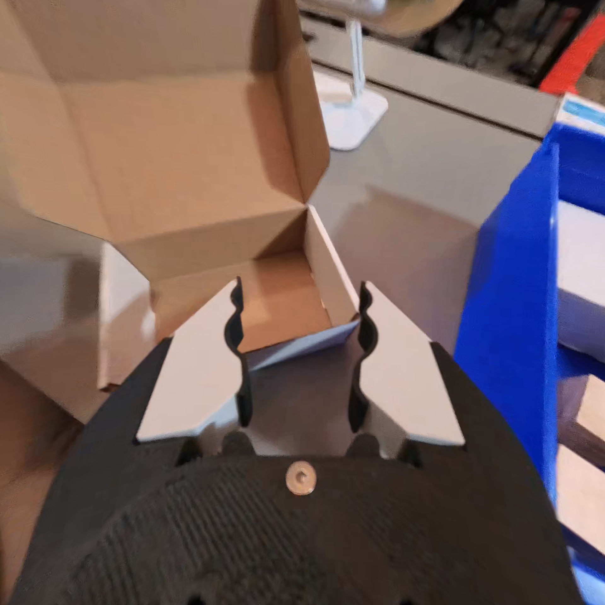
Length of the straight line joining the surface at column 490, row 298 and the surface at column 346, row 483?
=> approximately 7.7 inches
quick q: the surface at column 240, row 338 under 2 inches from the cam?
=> no
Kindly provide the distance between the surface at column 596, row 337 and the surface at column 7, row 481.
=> approximately 19.3 inches
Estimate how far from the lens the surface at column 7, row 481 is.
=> approximately 8.3 inches
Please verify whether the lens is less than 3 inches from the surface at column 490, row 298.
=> no
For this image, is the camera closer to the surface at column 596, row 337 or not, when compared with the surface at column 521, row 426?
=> no
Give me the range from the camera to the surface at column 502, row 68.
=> approximately 87.1 inches
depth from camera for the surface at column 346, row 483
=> approximately 1.9 inches
